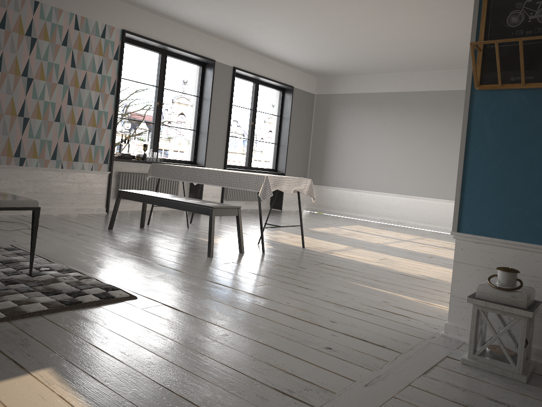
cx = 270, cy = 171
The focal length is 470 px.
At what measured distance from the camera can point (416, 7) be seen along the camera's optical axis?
5.76 m

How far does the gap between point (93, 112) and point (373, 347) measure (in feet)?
17.3

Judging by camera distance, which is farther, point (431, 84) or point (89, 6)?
point (431, 84)

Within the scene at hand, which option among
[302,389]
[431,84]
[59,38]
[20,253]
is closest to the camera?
[302,389]

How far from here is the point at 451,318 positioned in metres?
2.66

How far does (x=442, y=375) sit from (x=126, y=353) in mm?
1404

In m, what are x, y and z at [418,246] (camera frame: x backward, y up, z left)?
(-6.38, -1.02, -2.01)

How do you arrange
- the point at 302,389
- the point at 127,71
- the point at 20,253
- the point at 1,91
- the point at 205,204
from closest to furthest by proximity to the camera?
1. the point at 302,389
2. the point at 20,253
3. the point at 205,204
4. the point at 1,91
5. the point at 127,71

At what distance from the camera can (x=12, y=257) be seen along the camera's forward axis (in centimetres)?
346

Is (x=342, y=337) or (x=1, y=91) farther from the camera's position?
(x=1, y=91)

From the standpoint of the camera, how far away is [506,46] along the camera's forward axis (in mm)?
2547

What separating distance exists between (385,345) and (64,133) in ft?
16.9

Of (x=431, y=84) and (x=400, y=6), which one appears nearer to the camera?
(x=400, y=6)

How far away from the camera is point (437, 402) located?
72.5 inches

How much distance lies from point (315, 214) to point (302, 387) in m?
7.85

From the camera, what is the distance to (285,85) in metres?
9.61

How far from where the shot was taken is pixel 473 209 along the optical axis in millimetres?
2615

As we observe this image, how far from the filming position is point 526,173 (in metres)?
2.46

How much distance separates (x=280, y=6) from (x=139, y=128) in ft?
129

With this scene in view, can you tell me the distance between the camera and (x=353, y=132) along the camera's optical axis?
9.90 metres

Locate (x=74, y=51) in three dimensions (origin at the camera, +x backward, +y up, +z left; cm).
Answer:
(-615, 157, 257)

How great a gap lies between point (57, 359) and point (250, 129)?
7533 mm

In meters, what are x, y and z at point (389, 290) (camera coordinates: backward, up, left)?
(-3.63, -0.92, -0.92)
